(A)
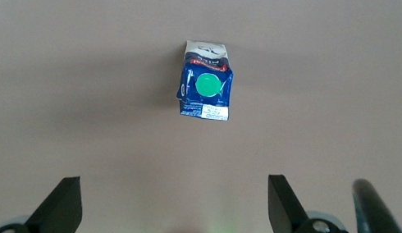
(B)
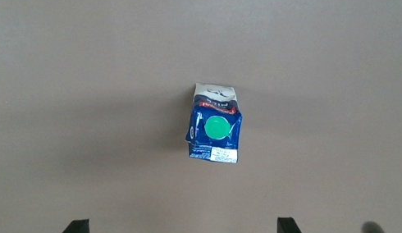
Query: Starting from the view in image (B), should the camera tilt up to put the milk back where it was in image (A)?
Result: no
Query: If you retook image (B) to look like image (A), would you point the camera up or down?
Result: down
